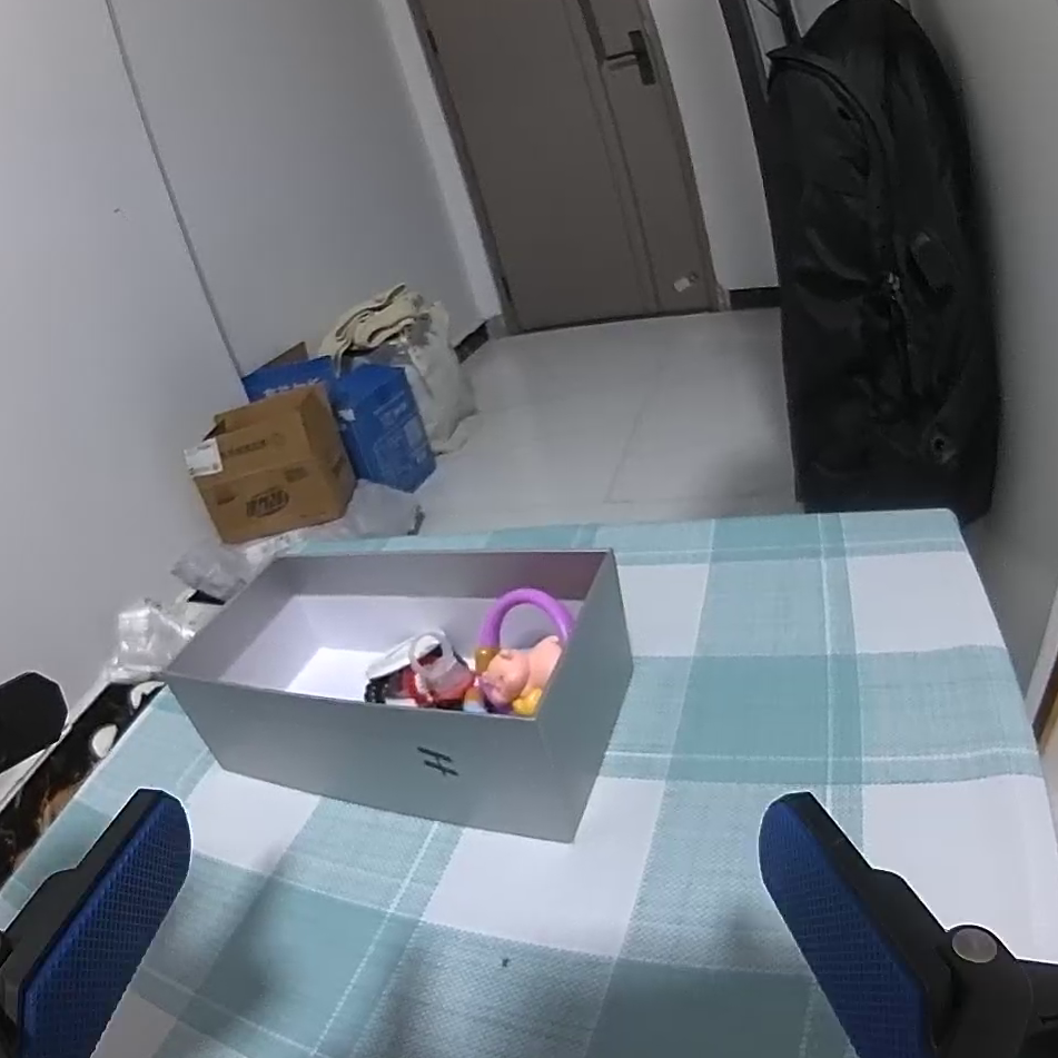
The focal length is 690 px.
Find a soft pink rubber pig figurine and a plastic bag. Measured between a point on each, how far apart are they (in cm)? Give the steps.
Soft pink rubber pig figurine: pixel (513, 680), depth ≈ 26.3 cm
Plastic bag: pixel (216, 570), depth ≈ 123.7 cm
Offset across the image ≈ 51.6 cm
Depth offset = 123.7 - 26.3 = 97.4 cm
Total distance = √(offset across the image² + depth offset²) = √(51.6² + 97.4²) = 110.2 cm
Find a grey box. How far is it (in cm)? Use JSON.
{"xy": [518, 775], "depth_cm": 21.7}
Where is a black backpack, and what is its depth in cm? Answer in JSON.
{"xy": [890, 354], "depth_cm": 39.1}
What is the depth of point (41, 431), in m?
0.977
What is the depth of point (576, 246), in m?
2.292
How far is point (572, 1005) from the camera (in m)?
0.179
